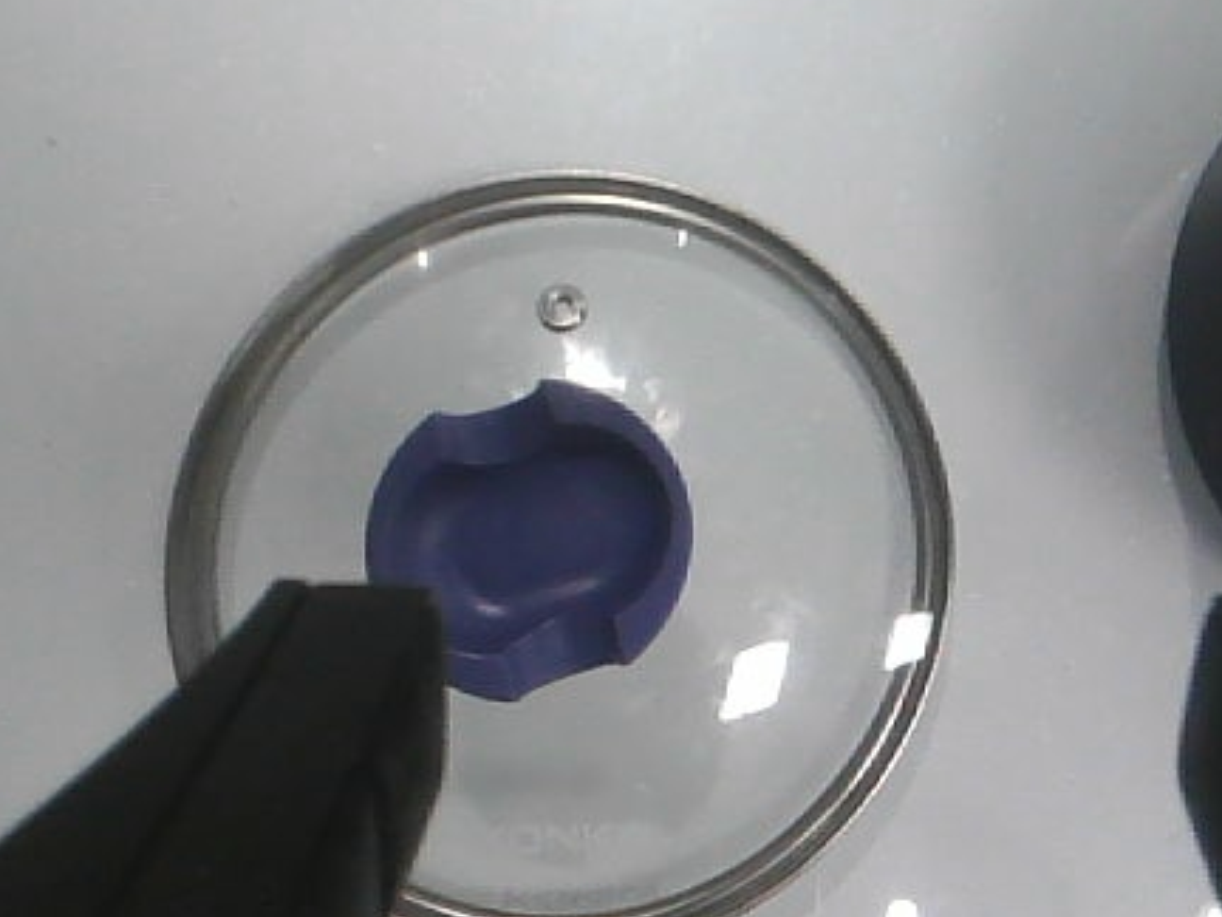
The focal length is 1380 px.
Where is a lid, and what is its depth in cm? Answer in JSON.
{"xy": [572, 403], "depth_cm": 27.0}
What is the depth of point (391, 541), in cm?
26.5
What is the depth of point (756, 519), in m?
0.324
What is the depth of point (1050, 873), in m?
0.312
